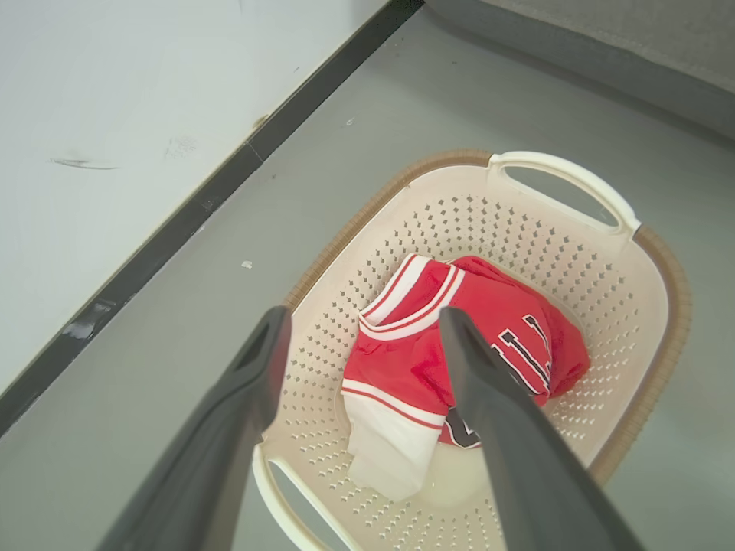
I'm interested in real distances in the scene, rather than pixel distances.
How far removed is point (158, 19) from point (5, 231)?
274 millimetres

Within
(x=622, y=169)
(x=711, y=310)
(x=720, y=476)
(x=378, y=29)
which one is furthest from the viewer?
(x=378, y=29)

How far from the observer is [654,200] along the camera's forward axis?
0.398 metres

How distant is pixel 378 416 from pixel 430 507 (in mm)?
90

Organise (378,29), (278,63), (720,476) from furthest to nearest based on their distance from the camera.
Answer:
(378,29)
(278,63)
(720,476)

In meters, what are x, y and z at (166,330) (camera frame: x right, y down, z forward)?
(-0.270, 0.074, 0.509)

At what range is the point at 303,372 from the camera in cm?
33.9

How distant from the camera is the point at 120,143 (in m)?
0.412

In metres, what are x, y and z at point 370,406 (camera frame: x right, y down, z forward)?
(0.004, 0.124, 0.359)

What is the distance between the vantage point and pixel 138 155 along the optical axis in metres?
0.433

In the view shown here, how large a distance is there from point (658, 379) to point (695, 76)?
0.273m

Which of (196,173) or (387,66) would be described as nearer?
(196,173)

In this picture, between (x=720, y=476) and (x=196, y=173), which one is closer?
(x=720, y=476)

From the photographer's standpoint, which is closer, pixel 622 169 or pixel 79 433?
pixel 622 169

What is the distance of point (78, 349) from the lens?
530mm

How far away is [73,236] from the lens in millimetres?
438

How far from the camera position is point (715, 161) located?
396 mm

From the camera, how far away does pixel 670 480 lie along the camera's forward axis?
30.9 cm

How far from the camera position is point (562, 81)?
1.585 ft

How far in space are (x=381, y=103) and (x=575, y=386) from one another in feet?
1.477

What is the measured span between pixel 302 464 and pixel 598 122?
0.501 meters

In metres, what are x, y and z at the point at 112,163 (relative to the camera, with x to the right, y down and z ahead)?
(-0.290, -0.128, 0.419)

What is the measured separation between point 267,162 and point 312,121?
9.4 centimetres
